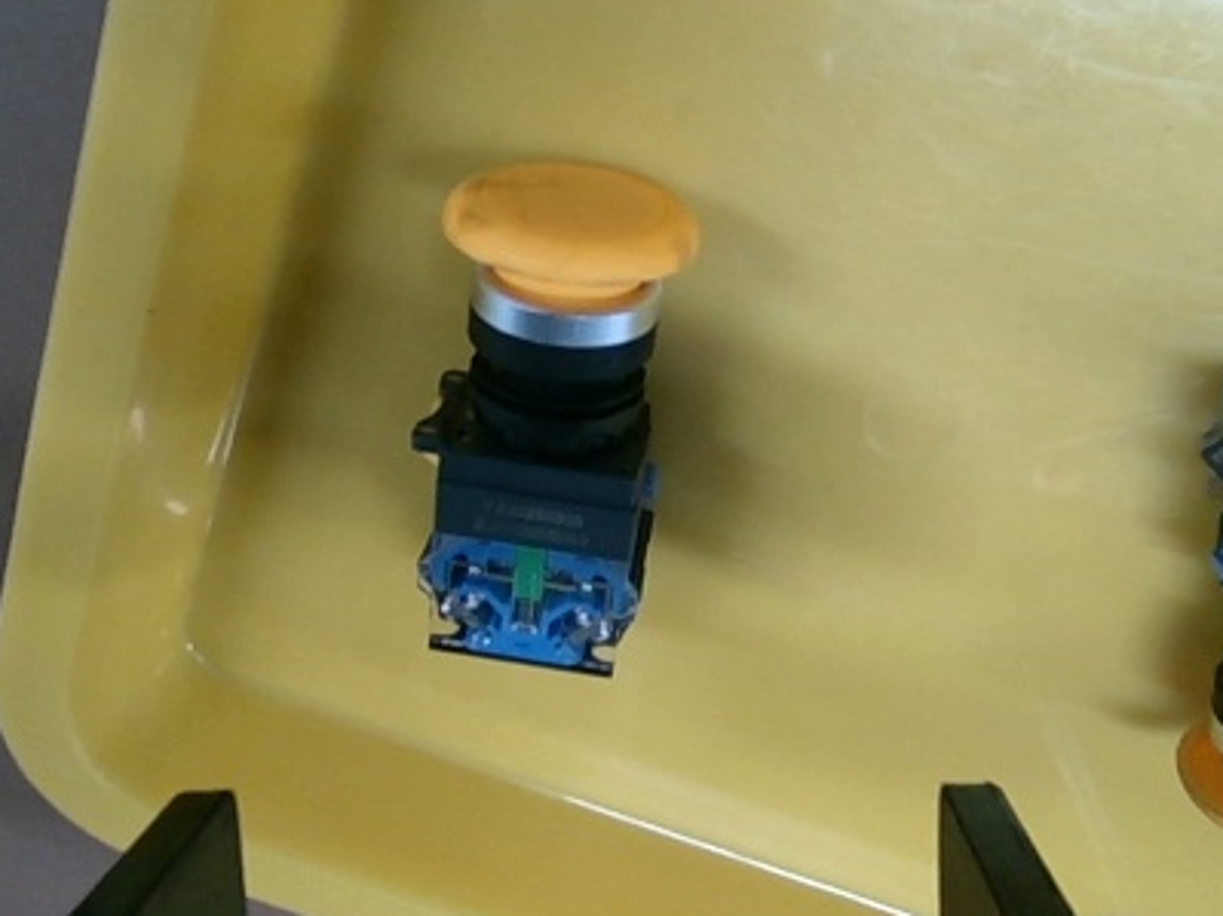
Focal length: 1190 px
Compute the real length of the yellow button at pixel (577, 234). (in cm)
Maybe 3.7 centimetres.
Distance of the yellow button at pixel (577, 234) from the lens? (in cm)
About 17.4 centimetres.
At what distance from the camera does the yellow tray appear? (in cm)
Estimated at 18.3 centimetres.
